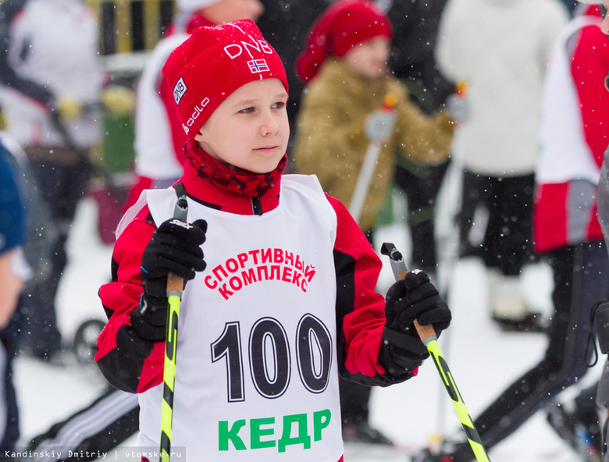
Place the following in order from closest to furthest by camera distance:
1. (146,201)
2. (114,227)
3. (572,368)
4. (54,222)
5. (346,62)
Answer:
(146,201)
(572,368)
(346,62)
(54,222)
(114,227)

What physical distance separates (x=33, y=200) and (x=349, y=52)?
1708 mm

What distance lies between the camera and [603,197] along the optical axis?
400 centimetres

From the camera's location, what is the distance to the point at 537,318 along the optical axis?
11430 mm

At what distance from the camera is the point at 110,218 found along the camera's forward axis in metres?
15.6

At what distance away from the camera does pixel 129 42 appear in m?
18.8

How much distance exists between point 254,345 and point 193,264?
0.44 metres

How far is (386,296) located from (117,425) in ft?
9.25

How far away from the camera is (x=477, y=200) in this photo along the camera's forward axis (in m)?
11.2

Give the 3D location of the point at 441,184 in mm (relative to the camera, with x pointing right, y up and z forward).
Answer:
(861, 292, 10969)

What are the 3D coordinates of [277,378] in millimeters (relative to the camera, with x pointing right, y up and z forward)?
(-60, -328, 3893)

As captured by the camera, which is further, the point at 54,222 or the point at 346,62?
the point at 54,222

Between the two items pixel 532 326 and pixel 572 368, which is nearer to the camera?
pixel 572 368

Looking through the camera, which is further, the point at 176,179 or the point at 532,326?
the point at 532,326

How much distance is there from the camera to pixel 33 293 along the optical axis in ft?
29.5

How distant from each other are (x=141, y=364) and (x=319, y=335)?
1.59 feet

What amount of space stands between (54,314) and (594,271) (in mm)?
3925

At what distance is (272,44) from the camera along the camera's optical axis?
10.5 m

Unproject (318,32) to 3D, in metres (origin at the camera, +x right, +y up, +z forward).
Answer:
(0.07, 0.97, 8.54)

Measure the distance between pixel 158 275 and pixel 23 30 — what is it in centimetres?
678

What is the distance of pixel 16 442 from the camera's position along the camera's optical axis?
638 centimetres

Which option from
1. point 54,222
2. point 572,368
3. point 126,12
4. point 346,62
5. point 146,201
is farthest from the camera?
point 126,12

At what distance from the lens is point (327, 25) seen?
8422 mm
